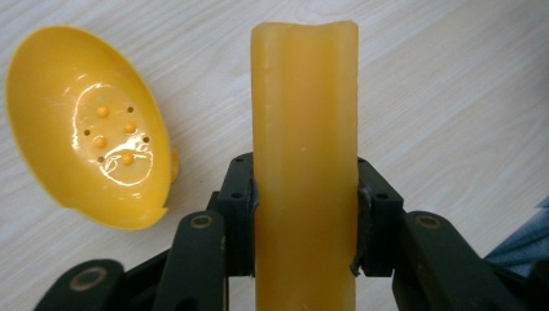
(1) Give a pixel on a shallow yellow scoop, and its distance along the optical axis in inches.
Solution: (91, 139), 7.2 inches
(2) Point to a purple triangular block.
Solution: not in the image
(3) Give a pixel on the yellow block, and its distance along the optical axis in inches.
Solution: (304, 149), 3.2 inches
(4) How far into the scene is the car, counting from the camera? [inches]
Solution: can't see any car
